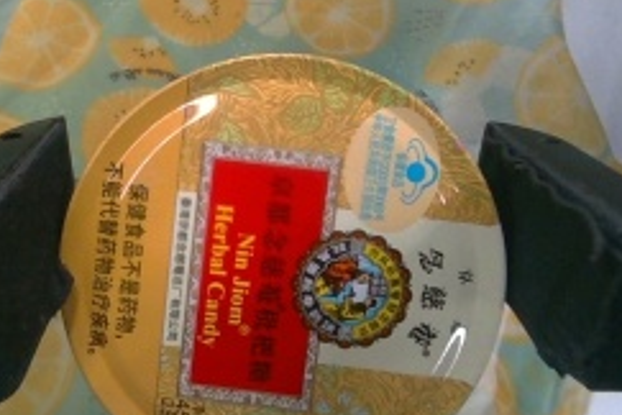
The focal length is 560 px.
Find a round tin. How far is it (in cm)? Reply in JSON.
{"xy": [282, 239], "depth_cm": 7.9}
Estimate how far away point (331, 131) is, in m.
0.079
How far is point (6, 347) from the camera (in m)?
0.073
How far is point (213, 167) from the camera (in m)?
0.080
